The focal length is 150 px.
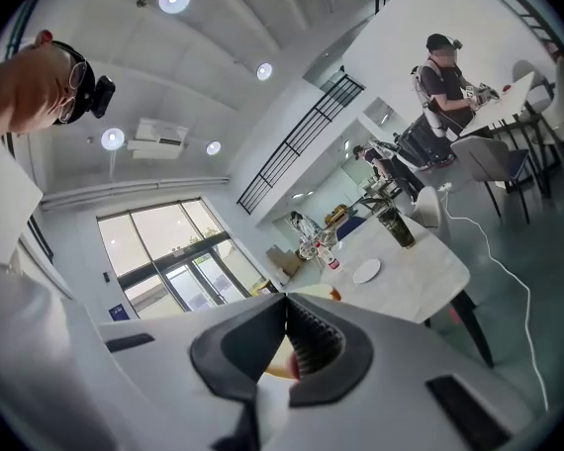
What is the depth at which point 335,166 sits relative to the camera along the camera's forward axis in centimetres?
566.7

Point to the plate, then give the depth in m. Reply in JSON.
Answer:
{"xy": [366, 270], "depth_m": 0.650}

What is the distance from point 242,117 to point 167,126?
2.555 metres

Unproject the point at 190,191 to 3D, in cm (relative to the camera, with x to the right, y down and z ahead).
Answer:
(-311.6, -114.9, 457.8)

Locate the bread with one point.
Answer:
(313, 292)

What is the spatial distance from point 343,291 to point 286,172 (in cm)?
468.6

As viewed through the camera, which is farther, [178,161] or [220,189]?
[220,189]

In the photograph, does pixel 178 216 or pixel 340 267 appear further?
pixel 178 216

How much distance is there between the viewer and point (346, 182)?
19.177 feet

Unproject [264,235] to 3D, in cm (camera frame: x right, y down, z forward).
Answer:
(-66.5, 40.0, 571.2)

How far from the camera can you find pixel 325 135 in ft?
13.146

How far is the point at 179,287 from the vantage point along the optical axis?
3.120m

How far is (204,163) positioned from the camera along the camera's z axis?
200.88 inches

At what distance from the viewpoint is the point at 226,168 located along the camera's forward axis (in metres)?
5.874

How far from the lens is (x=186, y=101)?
9.853ft

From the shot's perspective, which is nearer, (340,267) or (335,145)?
(340,267)

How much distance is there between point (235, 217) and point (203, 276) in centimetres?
243.7

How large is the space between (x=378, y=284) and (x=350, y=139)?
210.62 inches

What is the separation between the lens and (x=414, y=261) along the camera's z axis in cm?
43.7
